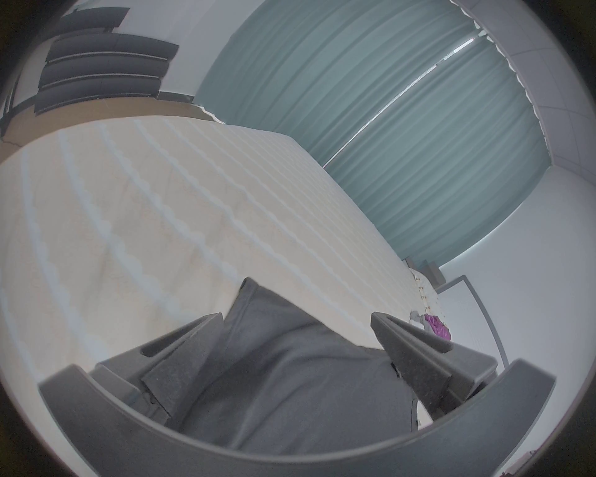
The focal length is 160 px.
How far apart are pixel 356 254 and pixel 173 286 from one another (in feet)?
1.66

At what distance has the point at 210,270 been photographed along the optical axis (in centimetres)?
17.4

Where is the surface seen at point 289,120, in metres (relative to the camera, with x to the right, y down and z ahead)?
(-0.073, -1.040, 1.221)

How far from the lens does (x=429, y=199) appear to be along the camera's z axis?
1.21 meters

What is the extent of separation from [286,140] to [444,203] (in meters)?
1.50

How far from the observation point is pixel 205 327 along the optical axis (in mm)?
73

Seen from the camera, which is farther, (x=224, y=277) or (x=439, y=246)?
(x=439, y=246)

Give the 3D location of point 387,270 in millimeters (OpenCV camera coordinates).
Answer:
(442, 155, 719)

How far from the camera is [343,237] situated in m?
0.53

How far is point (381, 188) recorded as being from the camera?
4.287ft

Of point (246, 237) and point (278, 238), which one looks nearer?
point (246, 237)

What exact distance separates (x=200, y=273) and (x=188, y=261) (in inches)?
0.74

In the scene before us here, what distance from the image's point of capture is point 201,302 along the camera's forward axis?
14.5cm

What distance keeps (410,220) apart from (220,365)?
5.661 ft

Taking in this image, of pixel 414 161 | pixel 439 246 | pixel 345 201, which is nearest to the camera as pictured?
pixel 345 201

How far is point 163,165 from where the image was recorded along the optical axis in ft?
0.65

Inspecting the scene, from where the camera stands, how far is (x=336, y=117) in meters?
1.12

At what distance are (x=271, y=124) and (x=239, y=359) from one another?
1.64 meters

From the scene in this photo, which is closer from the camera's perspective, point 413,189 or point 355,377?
point 355,377

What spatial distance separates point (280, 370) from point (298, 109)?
1.61 metres

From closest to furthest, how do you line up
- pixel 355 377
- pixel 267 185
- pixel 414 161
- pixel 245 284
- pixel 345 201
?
pixel 245 284, pixel 355 377, pixel 267 185, pixel 345 201, pixel 414 161

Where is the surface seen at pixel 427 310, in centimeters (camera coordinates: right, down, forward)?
(93.3, 52.0, 90.0)

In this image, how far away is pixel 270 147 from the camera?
59.9 cm
